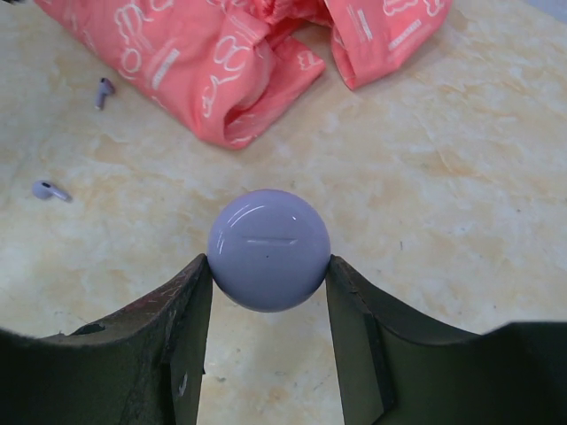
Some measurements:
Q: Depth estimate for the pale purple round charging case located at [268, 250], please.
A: 12.9 centimetres.
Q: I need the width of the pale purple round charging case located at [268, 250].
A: 4.6 centimetres.
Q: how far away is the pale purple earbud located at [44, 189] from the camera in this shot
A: 29.8 centimetres.
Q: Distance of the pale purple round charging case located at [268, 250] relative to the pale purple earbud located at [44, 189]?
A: 26.6 centimetres.
